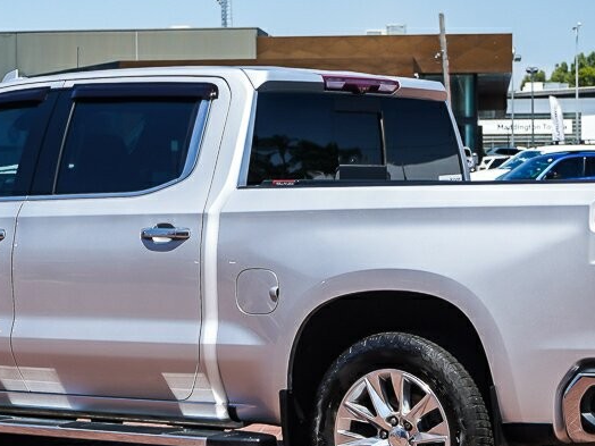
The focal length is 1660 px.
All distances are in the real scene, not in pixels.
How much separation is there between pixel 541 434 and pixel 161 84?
2.65m

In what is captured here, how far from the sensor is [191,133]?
7881 millimetres

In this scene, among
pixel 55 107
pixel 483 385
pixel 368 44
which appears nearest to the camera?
pixel 483 385

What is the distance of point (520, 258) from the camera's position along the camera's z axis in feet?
22.1

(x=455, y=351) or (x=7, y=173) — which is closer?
(x=455, y=351)

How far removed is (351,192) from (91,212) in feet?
4.66

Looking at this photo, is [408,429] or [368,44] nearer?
[408,429]

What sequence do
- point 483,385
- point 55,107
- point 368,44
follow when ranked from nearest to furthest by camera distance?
1. point 483,385
2. point 55,107
3. point 368,44

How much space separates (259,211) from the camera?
7.44 metres

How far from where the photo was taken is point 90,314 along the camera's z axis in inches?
311

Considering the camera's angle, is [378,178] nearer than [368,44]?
Yes

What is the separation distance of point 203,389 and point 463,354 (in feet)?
4.19

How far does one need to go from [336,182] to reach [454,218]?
0.79 m

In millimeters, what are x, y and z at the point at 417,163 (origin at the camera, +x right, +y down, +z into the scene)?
(620, -305, 8635)

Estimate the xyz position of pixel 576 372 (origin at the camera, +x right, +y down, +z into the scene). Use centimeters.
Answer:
(110, 59, 656)

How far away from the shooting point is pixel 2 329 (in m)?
8.16

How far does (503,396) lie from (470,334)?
410 mm

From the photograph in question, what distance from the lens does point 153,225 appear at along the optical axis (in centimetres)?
773

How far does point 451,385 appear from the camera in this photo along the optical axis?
686 cm

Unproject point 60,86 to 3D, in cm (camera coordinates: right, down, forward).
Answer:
(-119, -69, 839)

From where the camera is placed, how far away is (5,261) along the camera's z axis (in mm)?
8192

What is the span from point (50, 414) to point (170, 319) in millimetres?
980

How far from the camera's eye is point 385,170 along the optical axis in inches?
323
